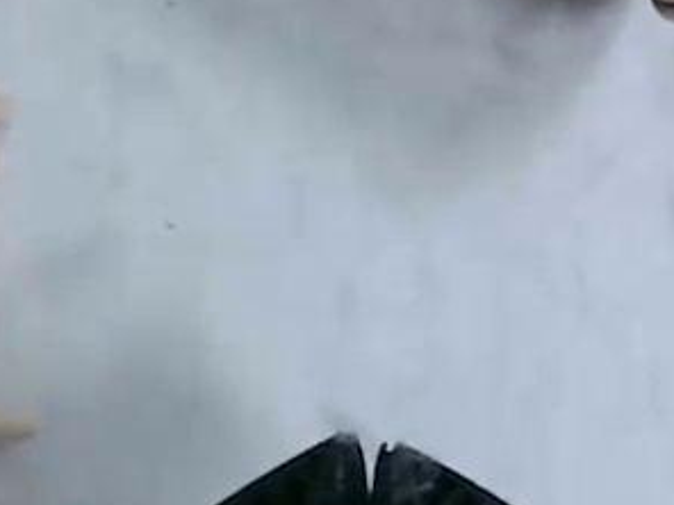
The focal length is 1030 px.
> Let me know the depth of the point at (x=492, y=353). Answer in cm.
About 16.6cm
> Checking: how far is the point at (x=522, y=119) from my camera right now in cm?
About 17.9cm
> i need the depth for the point at (x=301, y=69)
Answer in cm.
About 17.2cm
> What's the camera's distance to the point at (x=181, y=162) in cm?
About 16.3cm
